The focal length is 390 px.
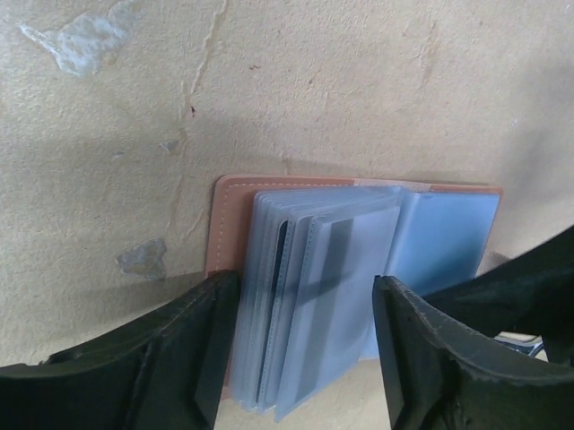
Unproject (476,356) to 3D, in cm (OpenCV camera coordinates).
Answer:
(3.6, 2.7, 6.9)

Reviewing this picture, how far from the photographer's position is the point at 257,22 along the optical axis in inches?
4.87

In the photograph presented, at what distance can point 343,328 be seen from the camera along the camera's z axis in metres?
0.169

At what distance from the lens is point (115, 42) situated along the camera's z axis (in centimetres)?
11.1

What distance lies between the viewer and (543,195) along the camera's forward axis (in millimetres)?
235

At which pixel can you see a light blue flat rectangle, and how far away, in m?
(436, 237), 0.184 m

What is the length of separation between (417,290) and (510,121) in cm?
10.2

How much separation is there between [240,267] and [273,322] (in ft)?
0.083

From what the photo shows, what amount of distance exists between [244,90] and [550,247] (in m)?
0.140

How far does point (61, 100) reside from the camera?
0.366 feet

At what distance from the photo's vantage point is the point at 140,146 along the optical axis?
12.5 centimetres

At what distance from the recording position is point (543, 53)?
184 millimetres

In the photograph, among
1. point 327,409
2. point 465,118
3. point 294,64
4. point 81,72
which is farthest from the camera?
point 327,409

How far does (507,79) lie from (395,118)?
70 mm

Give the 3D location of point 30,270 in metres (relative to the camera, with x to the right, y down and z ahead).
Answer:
(-0.078, 0.017, 0.126)

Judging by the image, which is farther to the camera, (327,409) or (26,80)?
(327,409)

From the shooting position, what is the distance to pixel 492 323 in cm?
17.9

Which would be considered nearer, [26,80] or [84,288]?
[26,80]
